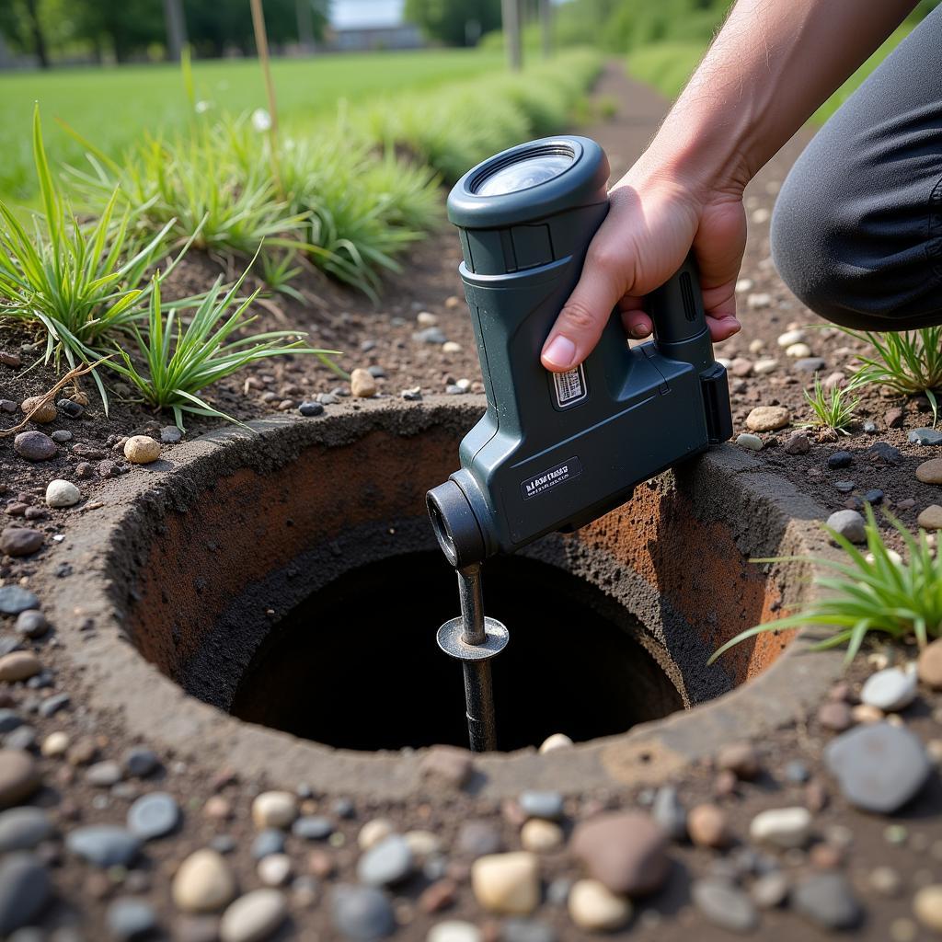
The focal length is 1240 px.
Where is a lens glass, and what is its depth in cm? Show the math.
Pixel: (523, 174)
Edge pixels: (475, 191), (572, 157)
Apparent span = sqrt((572 - 475)**2 + (191 - 157)**2) = 103 px
Actual span ~ 5.9 cm
Depth = focal length * actual span / apparent span = 1240 * 5.9 / 103 = 71.0 cm
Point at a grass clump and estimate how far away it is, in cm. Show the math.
Pixel: (832, 406)
Edge pixels: (801, 423), (859, 399)
Apparent span = sqrt((859 - 801)**2 + (423 - 399)**2) = 63 px
Actual span ~ 4.3 cm
Depth = focal length * actual span / apparent span = 1240 * 4.3 / 63 = 84.6 cm
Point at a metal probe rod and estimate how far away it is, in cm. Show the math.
Pixel: (476, 668)
Edge pixels: (467, 566), (484, 751)
Apparent span = sqrt((484 - 467)**2 + (751 - 566)**2) = 186 px
Actual span ~ 12.5 cm
Depth = focal length * actual span / apparent span = 1240 * 12.5 / 186 = 83.3 cm
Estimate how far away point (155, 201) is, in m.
1.06
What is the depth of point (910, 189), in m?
0.79
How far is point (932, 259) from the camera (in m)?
0.80
